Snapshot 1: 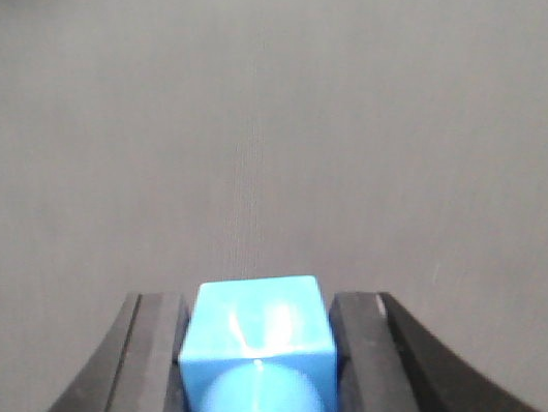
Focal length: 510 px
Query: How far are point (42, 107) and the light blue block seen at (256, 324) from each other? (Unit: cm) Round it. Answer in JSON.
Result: {"value_cm": 52}
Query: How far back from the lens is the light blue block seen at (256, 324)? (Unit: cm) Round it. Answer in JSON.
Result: {"value_cm": 11}
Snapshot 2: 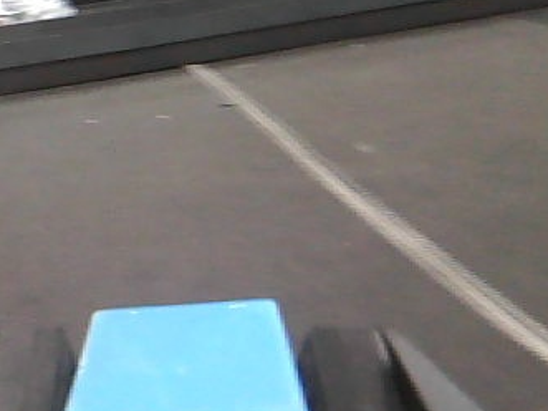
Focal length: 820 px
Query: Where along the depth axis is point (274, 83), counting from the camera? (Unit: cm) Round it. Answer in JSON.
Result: {"value_cm": 113}
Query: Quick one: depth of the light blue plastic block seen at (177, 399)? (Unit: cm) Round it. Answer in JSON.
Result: {"value_cm": 10}
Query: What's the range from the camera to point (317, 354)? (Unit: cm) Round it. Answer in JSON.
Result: {"value_cm": 11}
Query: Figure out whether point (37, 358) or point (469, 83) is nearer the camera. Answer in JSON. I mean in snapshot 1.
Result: {"value": "point (37, 358)"}
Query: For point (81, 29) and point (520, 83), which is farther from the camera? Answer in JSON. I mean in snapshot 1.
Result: {"value": "point (81, 29)"}
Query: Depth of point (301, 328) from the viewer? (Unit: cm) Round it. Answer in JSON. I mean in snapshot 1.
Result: {"value_cm": 10}
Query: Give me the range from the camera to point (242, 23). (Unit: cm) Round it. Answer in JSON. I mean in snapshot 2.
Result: {"value_cm": 126}
